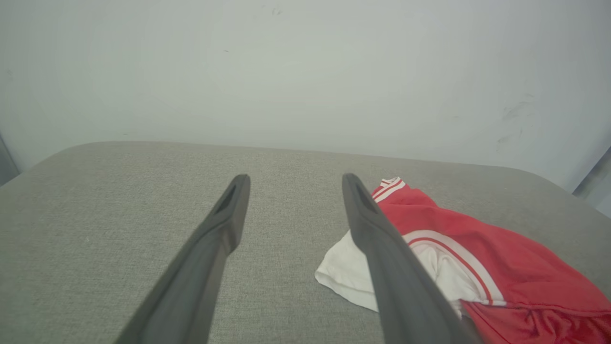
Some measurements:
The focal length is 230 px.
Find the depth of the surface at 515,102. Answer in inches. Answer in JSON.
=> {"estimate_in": 27}
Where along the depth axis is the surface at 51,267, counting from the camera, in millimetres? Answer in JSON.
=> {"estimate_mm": 208}
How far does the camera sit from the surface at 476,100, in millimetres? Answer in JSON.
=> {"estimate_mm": 659}
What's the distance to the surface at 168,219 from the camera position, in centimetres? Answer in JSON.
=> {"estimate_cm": 27}
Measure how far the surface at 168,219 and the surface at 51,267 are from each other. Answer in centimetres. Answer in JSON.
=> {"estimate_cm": 11}
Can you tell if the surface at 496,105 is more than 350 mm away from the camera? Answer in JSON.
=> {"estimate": true}
